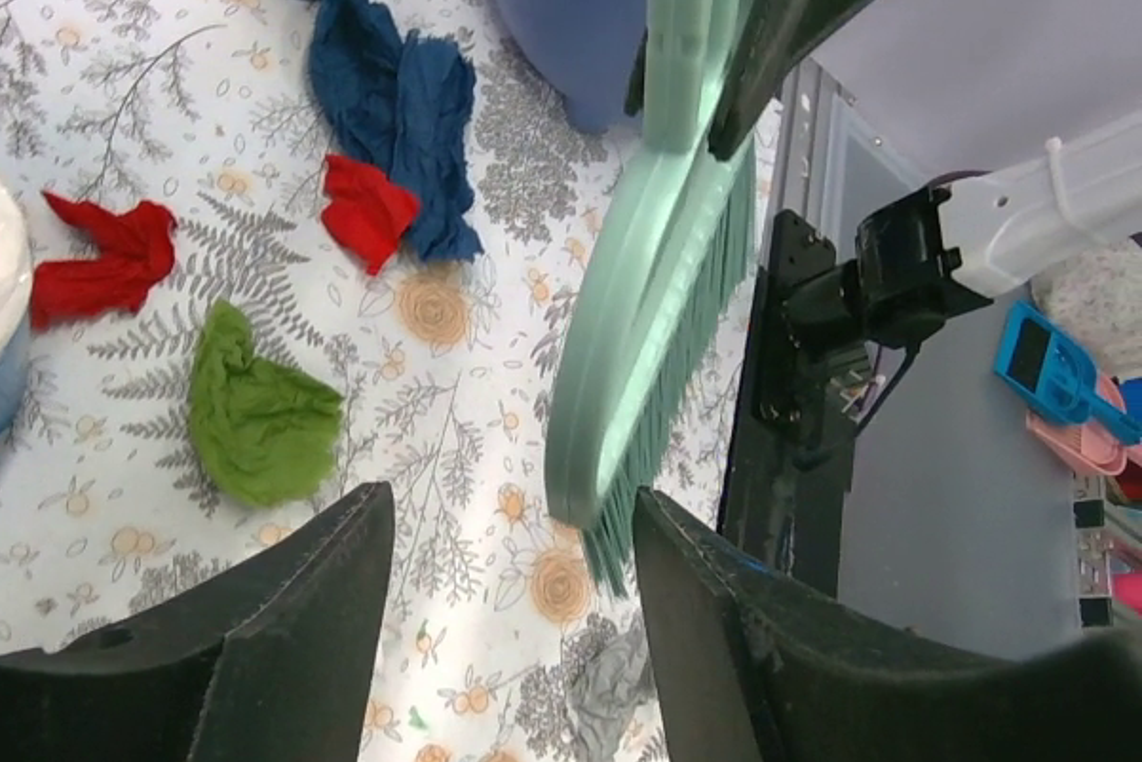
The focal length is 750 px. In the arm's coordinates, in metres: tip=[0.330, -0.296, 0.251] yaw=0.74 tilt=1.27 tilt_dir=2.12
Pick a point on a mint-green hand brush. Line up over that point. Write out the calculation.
Mint-green hand brush: at (603, 407)
Going straight down, the gripper lands at: (512, 503)
Offset right in the picture ~ -0.006 m (measured in the arm's xy plane; from this camera angle, the point appears right of the landing spot)
Offset up in the picture ~ 0.008 m
Picture right, in the arm's axes = (cos(yaw), sin(yaw)) = (cos(0.74), sin(0.74)) = (0.738, 0.674)
Picture up, in the arm's axes = (-sin(yaw), cos(yaw)) = (-0.674, 0.738)
Move = offset right * picture right + offset up * picture up = -0.006 * (0.738, 0.674) + 0.008 * (-0.674, 0.738) = (-0.010, 0.002) m
Target = tip + move = (0.330, -0.296) + (-0.010, 0.002) = (0.320, -0.294) m
Distance to move = sqrt((-0.010)**2 + 0.002**2) = 0.010 m
Already lined up (within 0.02 m)? 0.010 < 0.02, so yes
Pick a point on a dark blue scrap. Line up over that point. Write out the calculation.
Dark blue scrap: at (396, 97)
Going straight down, the gripper lands at: (512, 503)
Offset right in the picture ~ 0.039 m (measured in the arm's xy plane; from this camera angle, the point appears left of the landing spot)
Offset up in the picture ~ 0.269 m
Picture right, in the arm's axes = (cos(yaw), sin(yaw)) = (cos(0.74), sin(0.74)) = (0.738, 0.674)
Picture up, in the arm's axes = (-sin(yaw), cos(yaw)) = (-0.674, 0.738)
Move = offset right * picture right + offset up * picture up = 0.039 * (0.738, 0.674) + 0.269 * (-0.674, 0.738) = (-0.153, 0.225) m
Target = tip + move = (0.330, -0.296) + (-0.153, 0.225) = (0.177, -0.071) m
Distance to move = sqrt((-0.153)**2 + 0.225**2) = 0.272 m
Already lined up (within 0.02 m)? 0.272 >= 0.02, so no
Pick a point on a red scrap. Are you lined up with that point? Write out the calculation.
Red scrap: at (135, 244)
Going straight down, the gripper lands at: (512, 503)
Offset right in the picture ~ -0.072 m
Offset up in the picture ~ 0.148 m
Picture right, in the arm's axes = (cos(yaw), sin(yaw)) = (cos(0.74), sin(0.74)) = (0.738, 0.674)
Picture up, in the arm's axes = (-sin(yaw), cos(yaw)) = (-0.674, 0.738)
Move = offset right * picture right + offset up * picture up = -0.072 * (0.738, 0.674) + 0.148 * (-0.674, 0.738) = (-0.153, 0.061) m
Target = tip + move = (0.330, -0.296) + (-0.153, 0.061) = (0.177, -0.235) m
Distance to move = sqrt((-0.153)**2 + 0.061**2) = 0.165 m
Lined up (within 0.02 m)? 0.165 >= 0.02, so no
